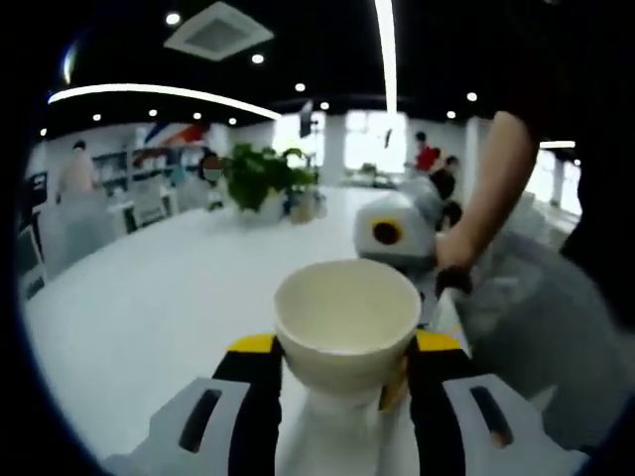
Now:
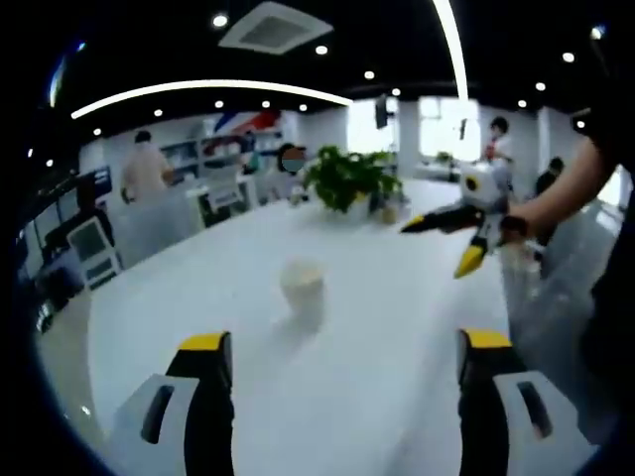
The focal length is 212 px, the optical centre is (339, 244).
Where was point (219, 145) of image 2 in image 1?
[148, 157]
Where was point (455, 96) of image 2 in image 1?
[384, 110]
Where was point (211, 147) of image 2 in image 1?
[141, 159]
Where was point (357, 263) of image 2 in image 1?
[265, 258]
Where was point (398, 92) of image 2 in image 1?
[327, 106]
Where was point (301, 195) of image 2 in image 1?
[216, 202]
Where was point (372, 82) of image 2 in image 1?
[302, 95]
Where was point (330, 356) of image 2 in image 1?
hidden
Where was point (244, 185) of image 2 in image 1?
[168, 199]
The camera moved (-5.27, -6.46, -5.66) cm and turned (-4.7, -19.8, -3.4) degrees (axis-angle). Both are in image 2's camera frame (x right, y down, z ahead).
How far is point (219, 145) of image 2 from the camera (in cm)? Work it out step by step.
Match in image 1: (148, 157)
Lens distortion: too large to triangulate
Estimated depth ~ 415.1 cm
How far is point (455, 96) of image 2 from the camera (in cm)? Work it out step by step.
Match in image 1: (384, 110)
Lens distortion: too large to triangulate
Estimated depth ~ 357.2 cm
